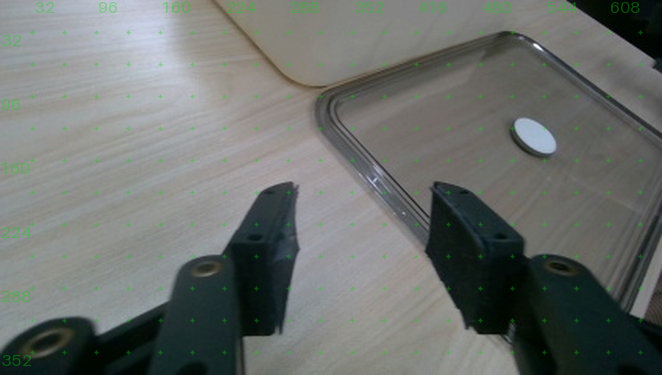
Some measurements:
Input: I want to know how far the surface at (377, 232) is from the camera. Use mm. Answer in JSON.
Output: {"result_mm": 174}
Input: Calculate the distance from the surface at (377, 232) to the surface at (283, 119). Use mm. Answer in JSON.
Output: {"result_mm": 85}
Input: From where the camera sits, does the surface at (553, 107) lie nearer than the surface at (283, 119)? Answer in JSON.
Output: {"result": false}
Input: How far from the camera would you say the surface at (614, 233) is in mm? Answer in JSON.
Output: {"result_mm": 229}
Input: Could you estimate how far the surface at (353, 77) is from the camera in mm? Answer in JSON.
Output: {"result_mm": 232}
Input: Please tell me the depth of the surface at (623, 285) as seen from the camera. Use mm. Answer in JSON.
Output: {"result_mm": 204}
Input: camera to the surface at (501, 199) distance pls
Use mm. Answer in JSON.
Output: {"result_mm": 215}
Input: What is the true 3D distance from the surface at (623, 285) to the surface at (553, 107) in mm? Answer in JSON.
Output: {"result_mm": 167}
